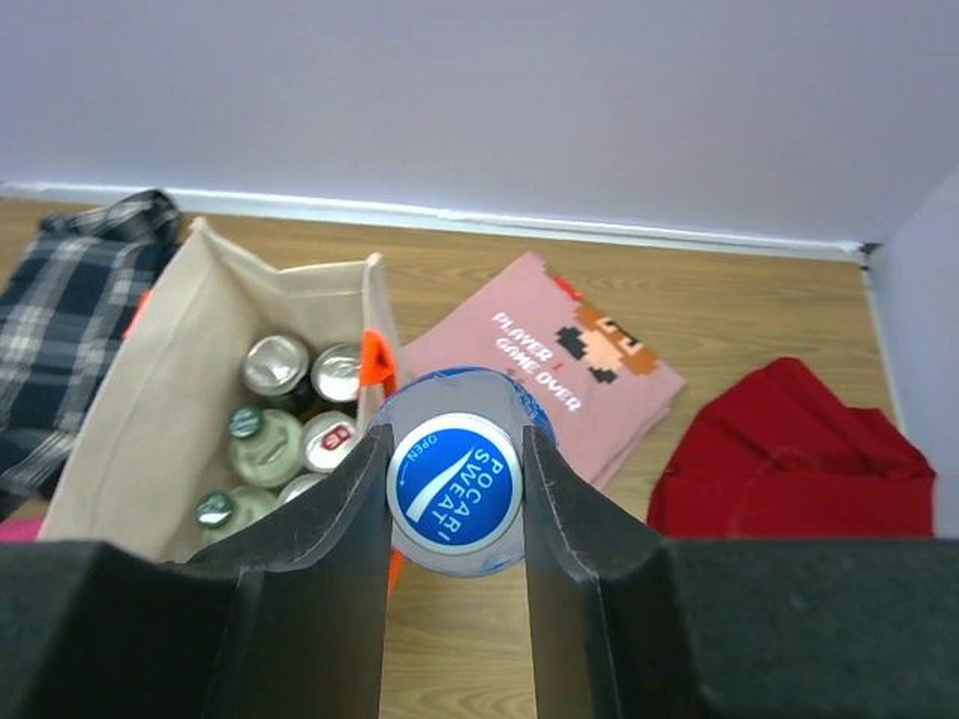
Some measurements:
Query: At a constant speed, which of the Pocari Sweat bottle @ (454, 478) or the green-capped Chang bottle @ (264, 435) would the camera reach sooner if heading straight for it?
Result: the Pocari Sweat bottle
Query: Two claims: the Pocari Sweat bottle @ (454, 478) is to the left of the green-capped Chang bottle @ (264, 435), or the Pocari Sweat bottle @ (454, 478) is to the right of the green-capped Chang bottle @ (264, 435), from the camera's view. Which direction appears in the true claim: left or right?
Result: right
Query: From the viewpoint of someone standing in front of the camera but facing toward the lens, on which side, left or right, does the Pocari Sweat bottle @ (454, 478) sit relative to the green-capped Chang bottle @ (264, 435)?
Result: left
